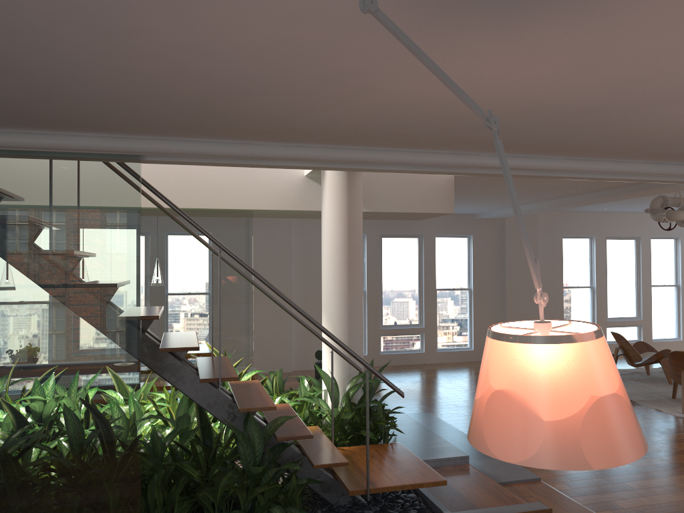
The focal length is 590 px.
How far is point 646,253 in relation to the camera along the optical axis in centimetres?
1198

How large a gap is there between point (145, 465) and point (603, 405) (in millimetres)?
2764

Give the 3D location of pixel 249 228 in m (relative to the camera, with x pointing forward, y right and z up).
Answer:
(5.34, -0.83, 0.25)

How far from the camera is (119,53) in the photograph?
5.35 feet

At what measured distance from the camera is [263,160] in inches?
117

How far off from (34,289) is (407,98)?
1.82 metres

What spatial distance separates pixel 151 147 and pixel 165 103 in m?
0.60

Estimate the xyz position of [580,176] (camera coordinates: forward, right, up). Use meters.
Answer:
(3.44, 1.39, 0.47)

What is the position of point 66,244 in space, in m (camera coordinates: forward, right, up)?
(2.66, -1.24, 0.06)

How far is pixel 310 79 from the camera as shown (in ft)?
6.13

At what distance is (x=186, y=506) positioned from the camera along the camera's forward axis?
3.06 metres

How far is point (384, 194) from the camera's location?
552 centimetres

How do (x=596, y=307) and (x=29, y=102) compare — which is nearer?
(x=29, y=102)

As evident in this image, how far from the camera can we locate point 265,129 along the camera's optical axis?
253 cm

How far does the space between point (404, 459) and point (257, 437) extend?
44.6 inches

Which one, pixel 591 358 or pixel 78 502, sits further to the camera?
pixel 78 502

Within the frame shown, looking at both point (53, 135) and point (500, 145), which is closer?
point (500, 145)

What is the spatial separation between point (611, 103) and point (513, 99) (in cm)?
38

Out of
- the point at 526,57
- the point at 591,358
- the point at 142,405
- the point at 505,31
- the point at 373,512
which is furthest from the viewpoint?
the point at 142,405

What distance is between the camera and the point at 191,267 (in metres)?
5.20

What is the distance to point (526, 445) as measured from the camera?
112cm

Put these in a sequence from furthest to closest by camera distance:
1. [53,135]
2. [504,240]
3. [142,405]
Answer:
[504,240] → [142,405] → [53,135]

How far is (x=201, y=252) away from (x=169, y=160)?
2.45m
